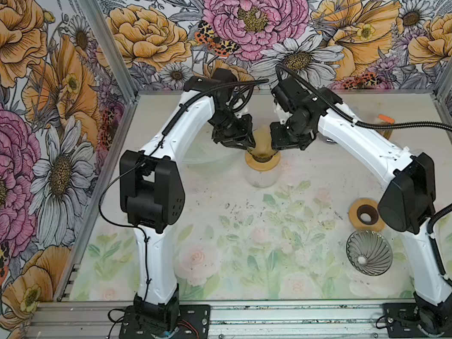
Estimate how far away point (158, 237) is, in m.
0.57
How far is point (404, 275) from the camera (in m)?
0.83
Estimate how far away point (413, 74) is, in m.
1.25
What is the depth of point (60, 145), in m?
0.87
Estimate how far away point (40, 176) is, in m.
0.79
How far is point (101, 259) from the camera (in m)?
0.85
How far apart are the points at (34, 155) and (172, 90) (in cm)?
58.3
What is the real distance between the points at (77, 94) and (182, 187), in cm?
58.8
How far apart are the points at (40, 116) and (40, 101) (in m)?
0.04
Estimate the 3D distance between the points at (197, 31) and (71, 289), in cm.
80.9
